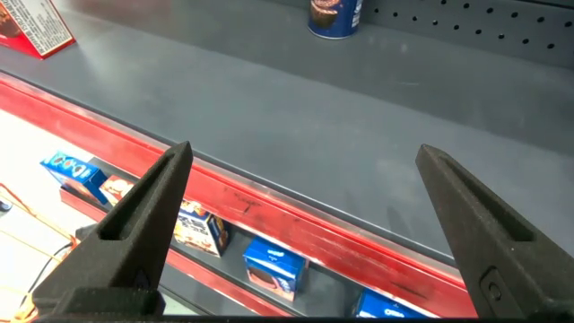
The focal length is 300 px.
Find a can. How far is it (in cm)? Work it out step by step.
Position in the image: (335, 13)
Opposite edges: (309, 19), (359, 19)
Span in pixels = 359 - 309 = 50 px
Real span ≈ 6.4 cm
Distance = focal length * real span / span in pixels = 300 * 6.4 / 50 = 38.4 cm
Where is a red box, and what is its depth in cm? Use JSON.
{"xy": [34, 32], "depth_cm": 33.2}
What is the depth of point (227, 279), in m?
0.573
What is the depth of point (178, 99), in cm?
30.6
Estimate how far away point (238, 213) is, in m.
0.265
